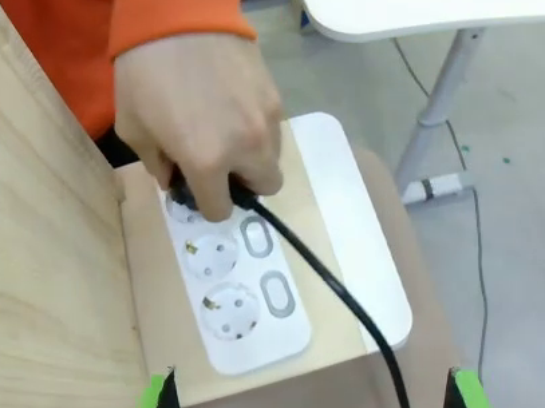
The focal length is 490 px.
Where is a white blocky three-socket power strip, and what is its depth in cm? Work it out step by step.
Pixel: (240, 285)
Opposite edges: (186, 287), (282, 255)
Size in the image = √((282 − 186)² + (287 − 255)²) = 101 px
Physical size ≈ 6.7 cm
Depth = focal length × physical size ÷ size in the image = 490 × 6.7 ÷ 101 = 32.5 cm
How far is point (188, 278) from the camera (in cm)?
31.5
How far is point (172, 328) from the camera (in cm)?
34.0
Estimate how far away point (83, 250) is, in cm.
26.5
